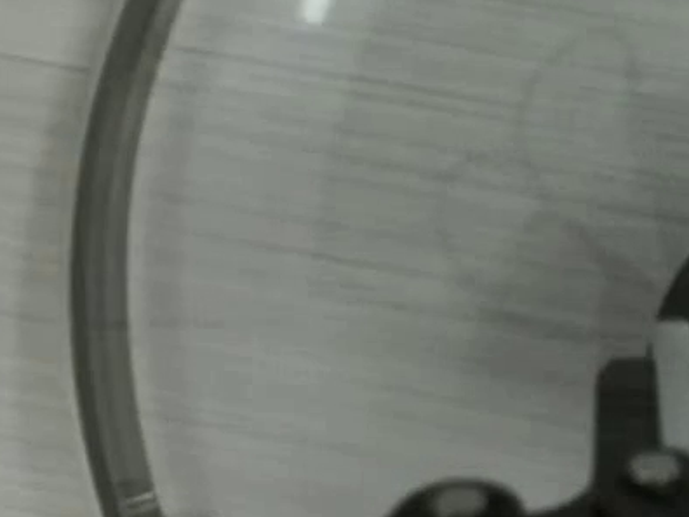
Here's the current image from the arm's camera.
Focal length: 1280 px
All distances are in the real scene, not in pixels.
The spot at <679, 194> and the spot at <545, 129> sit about 2.6 centimeters from each other.
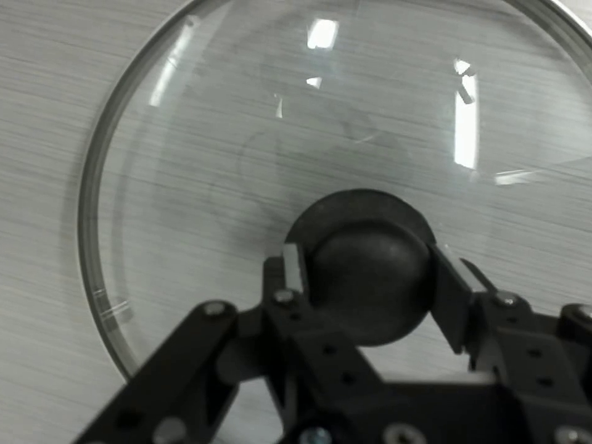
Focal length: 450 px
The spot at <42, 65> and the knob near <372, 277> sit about 19.5 centimeters from each other.
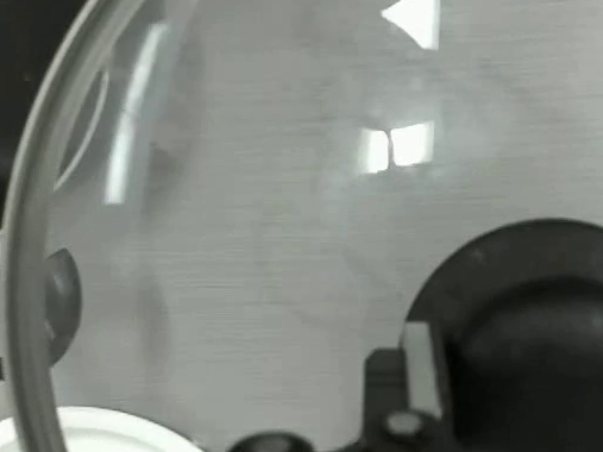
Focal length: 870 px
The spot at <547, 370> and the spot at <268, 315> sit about 40.7 centimeters from each other.
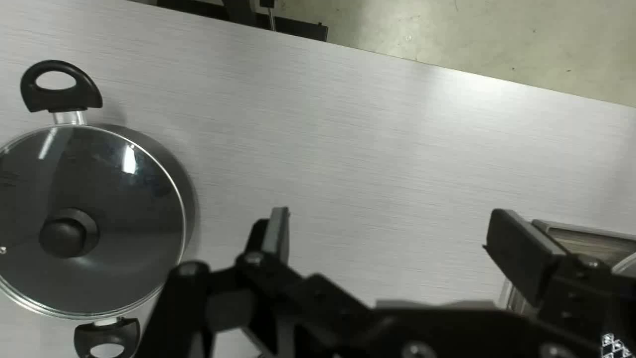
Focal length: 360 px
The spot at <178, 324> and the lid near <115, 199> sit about 40.3 centimeters from each other.
